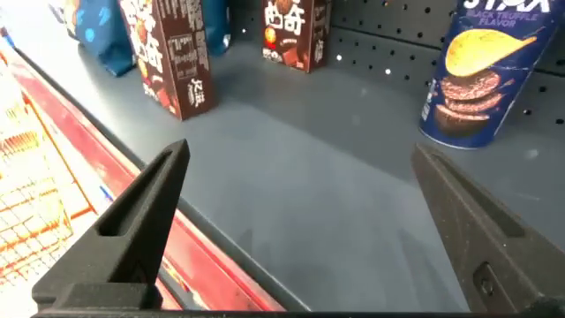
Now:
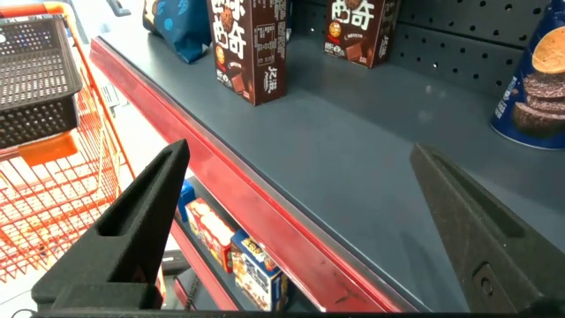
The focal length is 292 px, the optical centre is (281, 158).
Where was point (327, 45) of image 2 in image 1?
[264, 51]
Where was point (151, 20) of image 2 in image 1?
[72, 31]
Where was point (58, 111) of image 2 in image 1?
out of view
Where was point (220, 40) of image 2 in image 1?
[139, 52]
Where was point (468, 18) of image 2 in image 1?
[394, 21]
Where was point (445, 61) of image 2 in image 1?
[377, 63]
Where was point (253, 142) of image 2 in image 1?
hidden
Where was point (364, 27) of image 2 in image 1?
[297, 32]
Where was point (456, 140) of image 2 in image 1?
[385, 145]
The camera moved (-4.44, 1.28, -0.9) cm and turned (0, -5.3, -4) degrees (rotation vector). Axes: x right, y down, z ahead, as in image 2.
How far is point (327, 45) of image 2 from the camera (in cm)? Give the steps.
Same point in image 1: (264, 51)
Lens distortion: small
Without the rotation = (264, 51) rotated by (0, 5.3, 4) degrees = (299, 51)
Shift in x = 299 − 327 = -28 px
Pixels from centre = 299 − 281 = 18 px
Depth = (focal length × move right − pixels from centre × move ahead) / shift = (292 × (-4.44) − 18 × (-0.9)) / (-28) = (-1296.48 − (-16.2)) / (-28) = -1280.28 / (-28) = 45.7 cm
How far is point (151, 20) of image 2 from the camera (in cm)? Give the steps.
Same point in image 1: (72, 31)
Lens distortion: small
Without the rotation = (72, 31) rotated by (0, 5.3, 4) degrees = (119, 26)
Shift in x = 119 − 151 = -32 px
Pixels from centre = 119 − 281 = -162 px
Depth = (focal length × move right − pixels from centre × move ahead) / shift = (292 × (-4.44) − (-162) × (-0.9)) / (-32) = (-1296.48 − 145.8) / (-32) = -1442.28 / (-32) = 45.1 cm
